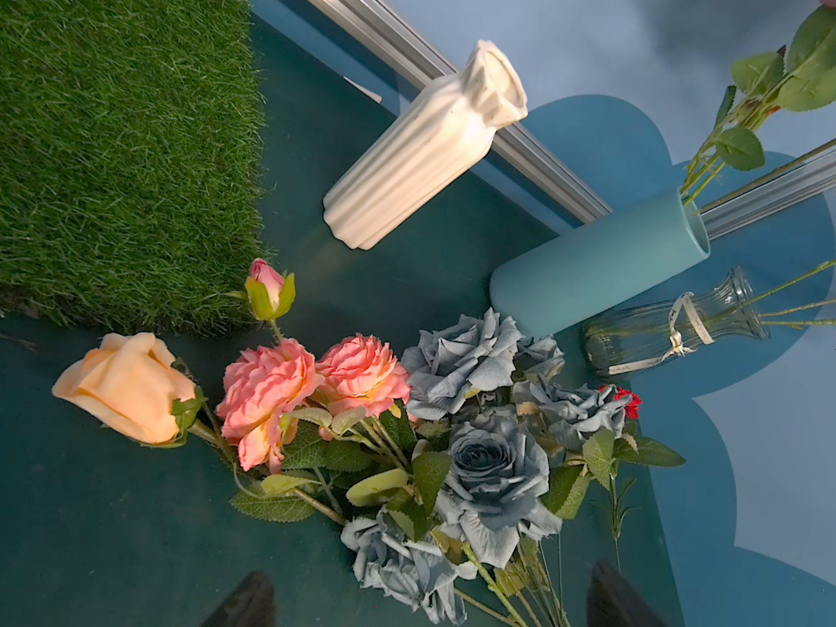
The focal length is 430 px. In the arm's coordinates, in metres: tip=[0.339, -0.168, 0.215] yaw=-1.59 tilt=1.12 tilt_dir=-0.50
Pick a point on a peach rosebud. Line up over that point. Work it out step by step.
Peach rosebud: pixel (123, 384)
Where the gripper would land: (164, 562)
Offset right in the image ~ -0.044 m
Offset up in the image ~ 0.069 m
Image right, in the arm's axes = (cos(yaw), sin(yaw)) = (cos(-1.59), sin(-1.59)) = (-0.019, -1.000)
Image up, in the arm's axes = (-sin(yaw), cos(yaw)) = (1.000, -0.019)
Move = offset right * image right + offset up * image up = -0.044 * (-0.019, -1.000) + 0.069 * (1.000, -0.019) = (0.070, 0.043) m
Target = tip + move = (0.339, -0.168) + (0.070, 0.043) = (0.409, -0.125) m
Distance to move = sqrt(0.070**2 + 0.043**2) = 0.082 m
Lined up already (within 0.02 m)? 0.082 >= 0.02, so no
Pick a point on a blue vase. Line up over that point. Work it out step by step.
Blue vase: pixel (590, 269)
Where the gripper would land: (164, 562)
Offset right in the image ~ 0.289 m
Offset up in the image ~ 0.236 m
Image right, in the arm's axes = (cos(yaw), sin(yaw)) = (cos(-1.59), sin(-1.59)) = (-0.019, -1.000)
Image up, in the arm's axes = (-sin(yaw), cos(yaw)) = (1.000, -0.019)
Move = offset right * image right + offset up * image up = 0.289 * (-0.019, -1.000) + 0.236 * (1.000, -0.019) = (0.231, -0.293) m
Target = tip + move = (0.339, -0.168) + (0.231, -0.293) = (0.570, -0.461) m
Distance to move = sqrt(0.231**2 + (-0.293)**2) = 0.373 m
Lined up already (within 0.02 m)? 0.373 >= 0.02, so no
